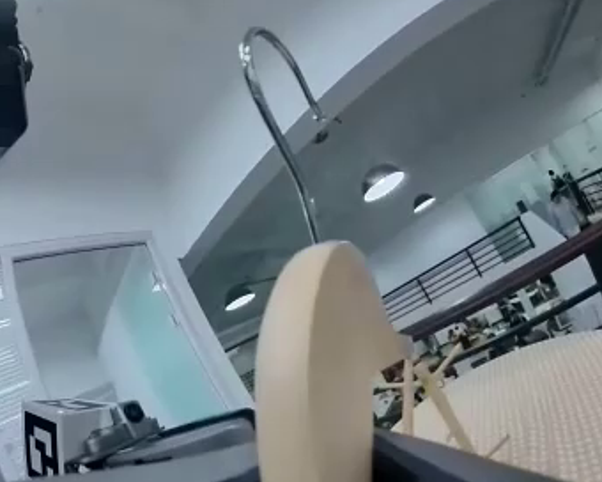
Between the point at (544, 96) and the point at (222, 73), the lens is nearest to the point at (222, 73).
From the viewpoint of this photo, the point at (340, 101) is 1.38 metres away.
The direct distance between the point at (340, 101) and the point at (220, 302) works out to 4.54 metres.
